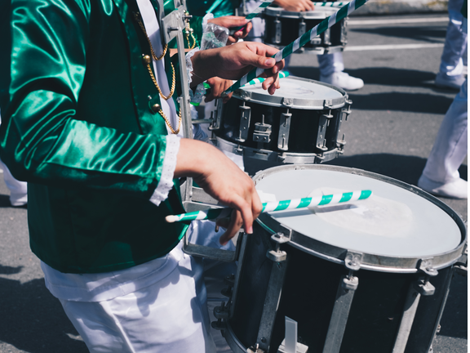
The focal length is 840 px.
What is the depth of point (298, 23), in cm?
315.1
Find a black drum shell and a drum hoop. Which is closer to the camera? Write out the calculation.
Black drum shell: at (272, 117), depth ≈ 217.9 cm
Drum hoop: at (366, 257), depth ≈ 141.9 cm
Compare the depths: 141.9 < 217.9
Closer to the camera: drum hoop
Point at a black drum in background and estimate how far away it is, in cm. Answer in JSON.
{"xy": [283, 123], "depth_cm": 216.5}
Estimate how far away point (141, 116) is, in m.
1.460
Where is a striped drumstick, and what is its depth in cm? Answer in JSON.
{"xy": [277, 205], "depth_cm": 148.8}
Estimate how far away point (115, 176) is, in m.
1.327
